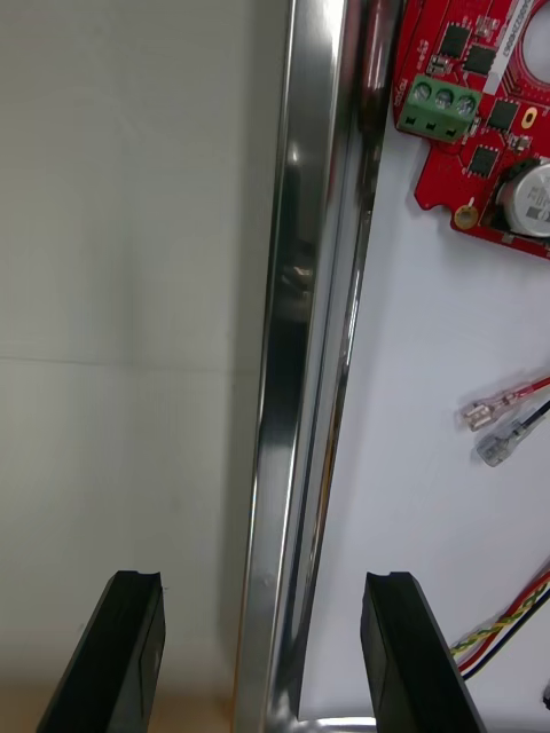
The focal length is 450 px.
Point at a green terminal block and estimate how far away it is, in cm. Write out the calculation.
Location: (438, 107)
Opposite edges: (406, 100), (473, 121)
Apparent span = √((473 − 406)² + (121 − 100)²) = 70 px
True span ≈ 1.5 cm
Distance = focal length × true span ÷ apparent span = 450 × 1.5 ÷ 70 = 9.6 cm
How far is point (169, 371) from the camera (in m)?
0.144
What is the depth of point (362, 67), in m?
0.105
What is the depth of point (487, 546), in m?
0.163
